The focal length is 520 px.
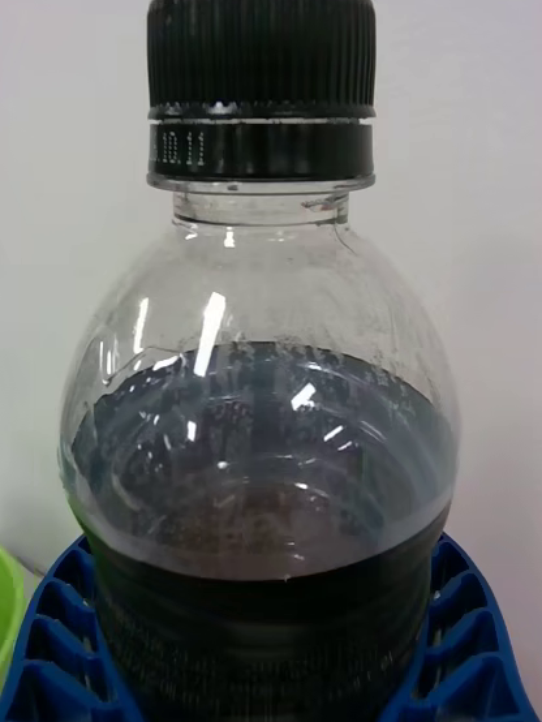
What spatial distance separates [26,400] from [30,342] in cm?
6.3

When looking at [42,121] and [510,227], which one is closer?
[510,227]

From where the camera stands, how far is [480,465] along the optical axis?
9.28 inches

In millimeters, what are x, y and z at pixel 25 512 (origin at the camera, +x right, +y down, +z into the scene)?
(-240, 149, 495)

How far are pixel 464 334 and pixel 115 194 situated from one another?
0.678 feet

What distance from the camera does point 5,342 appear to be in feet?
1.358

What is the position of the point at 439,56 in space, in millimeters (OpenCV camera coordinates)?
(63, -113, 188)

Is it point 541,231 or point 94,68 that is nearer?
point 541,231

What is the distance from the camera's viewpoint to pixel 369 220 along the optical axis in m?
0.223

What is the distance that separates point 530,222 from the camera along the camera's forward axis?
191 millimetres

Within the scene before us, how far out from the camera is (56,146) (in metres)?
0.306

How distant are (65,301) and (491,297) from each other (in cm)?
27.4

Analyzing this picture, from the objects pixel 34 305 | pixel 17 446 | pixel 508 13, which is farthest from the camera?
pixel 17 446

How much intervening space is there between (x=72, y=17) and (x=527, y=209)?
25.1cm

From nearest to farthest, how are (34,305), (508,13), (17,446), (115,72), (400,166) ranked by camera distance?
(508,13), (400,166), (115,72), (34,305), (17,446)

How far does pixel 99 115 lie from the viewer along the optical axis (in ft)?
0.917

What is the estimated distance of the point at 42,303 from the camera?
14.47 inches

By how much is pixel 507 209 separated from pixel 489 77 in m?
0.047

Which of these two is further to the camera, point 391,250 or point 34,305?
point 34,305

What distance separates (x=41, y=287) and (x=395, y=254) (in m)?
0.260

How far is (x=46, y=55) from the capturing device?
28.4 centimetres

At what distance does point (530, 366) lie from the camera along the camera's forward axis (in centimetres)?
20.8

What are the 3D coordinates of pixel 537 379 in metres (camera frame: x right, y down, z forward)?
(0.108, 0.008, 0.209)
